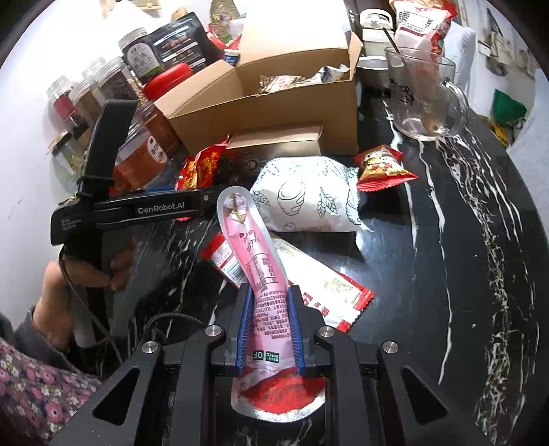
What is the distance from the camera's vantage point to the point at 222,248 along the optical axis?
186 millimetres

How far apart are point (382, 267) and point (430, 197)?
0.090 metres

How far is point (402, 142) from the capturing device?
20.3 cm

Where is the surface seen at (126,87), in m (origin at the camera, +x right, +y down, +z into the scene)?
(-0.241, -0.245, 0.228)

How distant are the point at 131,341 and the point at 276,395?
179mm

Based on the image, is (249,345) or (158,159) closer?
(249,345)

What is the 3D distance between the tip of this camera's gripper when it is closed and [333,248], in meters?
0.063

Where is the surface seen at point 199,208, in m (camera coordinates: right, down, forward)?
(-0.053, -0.019, 0.152)

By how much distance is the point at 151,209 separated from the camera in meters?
0.132

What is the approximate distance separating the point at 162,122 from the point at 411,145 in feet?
1.326

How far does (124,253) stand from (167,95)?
246 millimetres

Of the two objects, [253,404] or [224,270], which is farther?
[224,270]

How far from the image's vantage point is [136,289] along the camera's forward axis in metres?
0.203

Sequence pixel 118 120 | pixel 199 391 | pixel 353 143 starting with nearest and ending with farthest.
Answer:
1. pixel 199 391
2. pixel 118 120
3. pixel 353 143

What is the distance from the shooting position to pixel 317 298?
135 millimetres

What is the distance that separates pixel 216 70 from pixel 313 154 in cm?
30.9

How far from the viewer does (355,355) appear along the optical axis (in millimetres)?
61

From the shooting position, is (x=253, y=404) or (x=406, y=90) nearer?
(x=253, y=404)

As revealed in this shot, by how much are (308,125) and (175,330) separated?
232mm

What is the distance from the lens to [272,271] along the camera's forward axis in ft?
0.393

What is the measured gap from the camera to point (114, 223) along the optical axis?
11.5 centimetres

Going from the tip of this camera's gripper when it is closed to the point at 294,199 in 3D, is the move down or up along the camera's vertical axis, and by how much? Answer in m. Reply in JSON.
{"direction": "up", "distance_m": 0.060}

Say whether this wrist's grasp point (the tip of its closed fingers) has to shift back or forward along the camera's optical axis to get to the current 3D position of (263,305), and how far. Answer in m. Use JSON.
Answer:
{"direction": "back", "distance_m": 0.023}

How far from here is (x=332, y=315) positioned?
0.418 ft

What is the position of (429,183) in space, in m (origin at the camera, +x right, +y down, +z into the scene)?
(0.159, -0.051, 0.162)

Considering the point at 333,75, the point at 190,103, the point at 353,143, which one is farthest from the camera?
the point at 190,103

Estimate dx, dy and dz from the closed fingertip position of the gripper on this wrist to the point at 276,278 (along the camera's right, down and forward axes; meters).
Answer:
(0.002, -0.012, -0.012)
